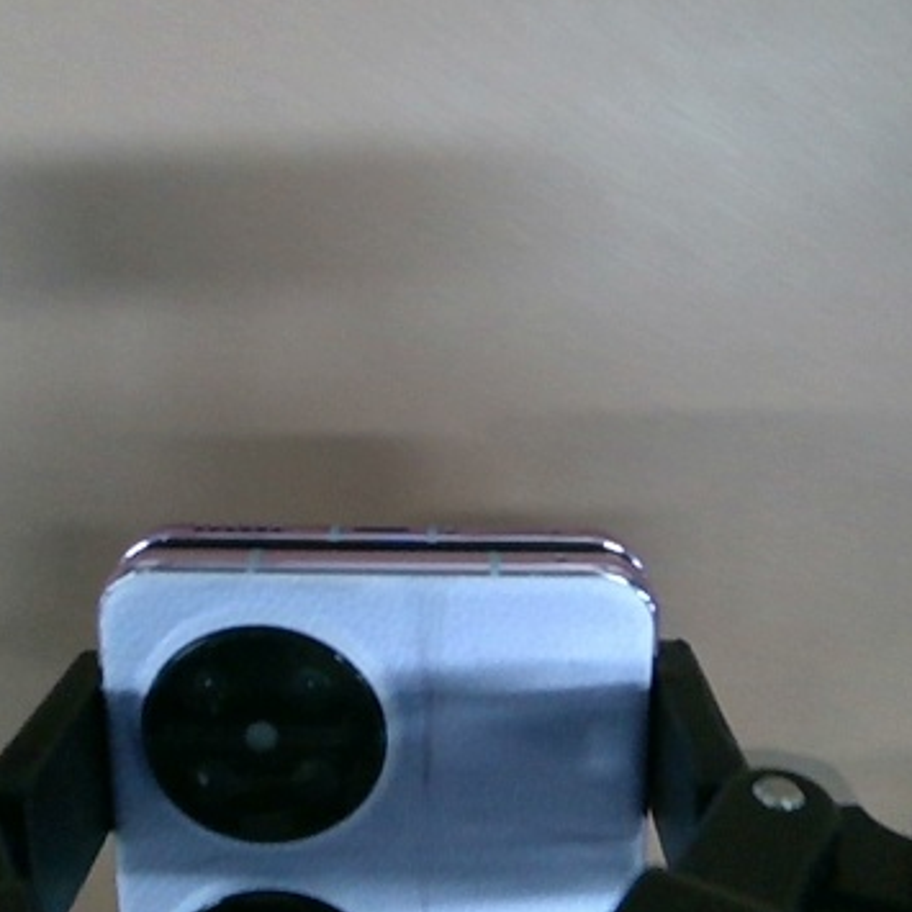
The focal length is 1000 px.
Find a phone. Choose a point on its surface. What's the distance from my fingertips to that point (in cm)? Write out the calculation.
Where the fingertips would meet: pixel (385, 674), depth ~ 16.4 cm
Phone: pixel (378, 725), depth ~ 12.7 cm
Ahead = object depth - fingertip depth = 12.7 - 16.4 = -3.7 cm
Right of the fingertips ~ 0.2 cm
Down from the fingertips ~ -0.7 cm
Straight-line distance = sqrt(ahead**2 + right**2 + down**2) = sqrt((-3.7)**2 + 0.2**2 + (-0.7)**2) = 3.8 cm
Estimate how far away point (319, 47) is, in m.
0.205
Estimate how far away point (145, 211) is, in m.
0.208
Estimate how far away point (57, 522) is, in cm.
21.6
